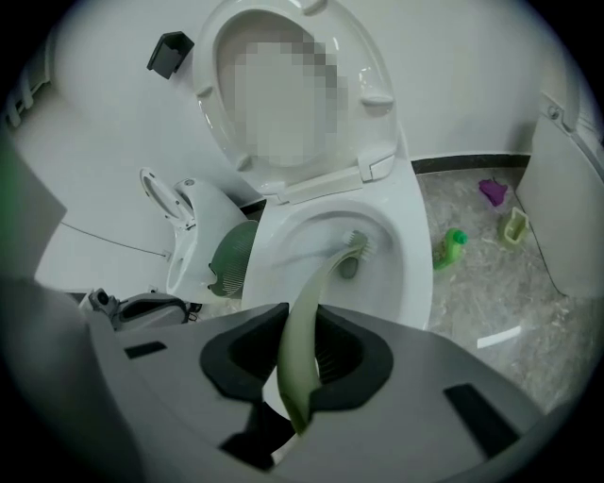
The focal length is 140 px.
The spot at (321, 159) sits 24.7 cm from the camera.
The estimated depth of the spot at (413, 326) from the camera is 13.5 cm.
The camera's distance to the spot at (207, 294) comes out to 65.1 cm.
The camera sees the spot at (222, 266) at a depth of 65.5 cm.
The straight-line distance between the spot at (295, 142) and the spot at (321, 159) is 9.1 cm.
In camera coordinates, the spot at (295, 142) has a depth of 28.5 cm.
